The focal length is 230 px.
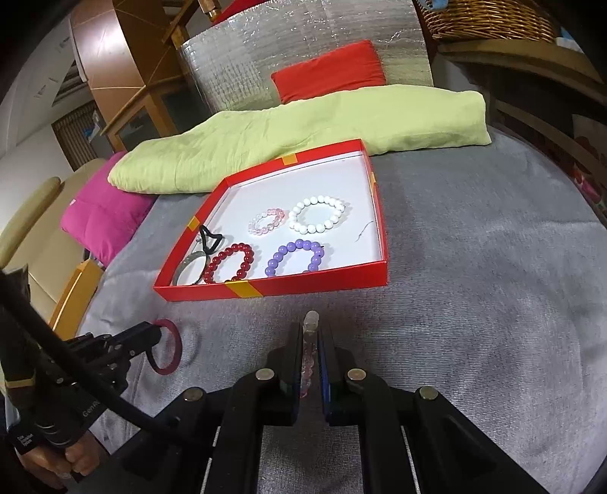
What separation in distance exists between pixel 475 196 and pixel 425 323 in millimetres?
190

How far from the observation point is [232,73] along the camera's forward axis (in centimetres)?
70.6

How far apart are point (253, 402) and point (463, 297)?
0.168m

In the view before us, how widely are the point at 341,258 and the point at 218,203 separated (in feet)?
0.911

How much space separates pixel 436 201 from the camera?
0.236 m

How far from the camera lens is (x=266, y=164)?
15.11 inches

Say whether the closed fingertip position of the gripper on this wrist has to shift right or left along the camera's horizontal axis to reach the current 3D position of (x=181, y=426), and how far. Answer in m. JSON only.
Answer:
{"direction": "left", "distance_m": 0.038}

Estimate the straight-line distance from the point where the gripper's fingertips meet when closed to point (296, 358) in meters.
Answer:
0.042

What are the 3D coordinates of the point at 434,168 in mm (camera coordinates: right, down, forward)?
(186, -147, 284)

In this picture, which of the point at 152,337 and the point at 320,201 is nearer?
the point at 152,337

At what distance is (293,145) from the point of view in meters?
0.380

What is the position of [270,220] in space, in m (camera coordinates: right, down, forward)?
(-0.047, -0.060, 0.291)

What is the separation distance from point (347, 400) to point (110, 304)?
46.3 centimetres

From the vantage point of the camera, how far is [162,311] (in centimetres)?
25.7

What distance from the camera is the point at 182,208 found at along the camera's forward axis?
0.459 meters

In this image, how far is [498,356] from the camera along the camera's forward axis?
113mm

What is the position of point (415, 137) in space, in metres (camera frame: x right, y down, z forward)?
(0.175, -0.212, 0.307)

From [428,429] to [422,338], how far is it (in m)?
0.106

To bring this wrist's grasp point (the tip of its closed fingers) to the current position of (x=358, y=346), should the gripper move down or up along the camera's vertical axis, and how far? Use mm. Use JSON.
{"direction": "down", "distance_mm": 19}

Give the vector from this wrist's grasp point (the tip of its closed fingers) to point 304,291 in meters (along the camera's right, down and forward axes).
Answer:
(-0.004, -0.016, 0.072)

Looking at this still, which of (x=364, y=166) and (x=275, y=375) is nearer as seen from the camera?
(x=275, y=375)

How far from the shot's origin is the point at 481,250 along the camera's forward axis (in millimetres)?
175

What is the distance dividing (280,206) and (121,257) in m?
0.426

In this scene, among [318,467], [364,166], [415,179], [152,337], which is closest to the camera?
[318,467]

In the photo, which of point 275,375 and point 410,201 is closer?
point 275,375

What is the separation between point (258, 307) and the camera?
21.0 cm

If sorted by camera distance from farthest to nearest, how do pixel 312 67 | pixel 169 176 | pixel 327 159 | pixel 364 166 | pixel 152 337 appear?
pixel 312 67 → pixel 169 176 → pixel 327 159 → pixel 364 166 → pixel 152 337
